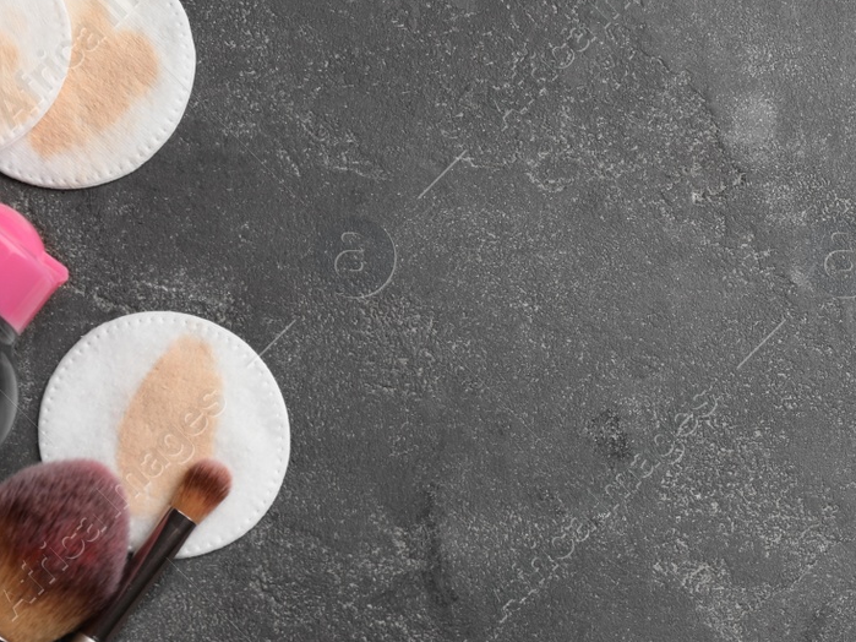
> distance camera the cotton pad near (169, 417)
Its depth is about 0.362 metres.
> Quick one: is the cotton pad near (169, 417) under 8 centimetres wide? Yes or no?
yes
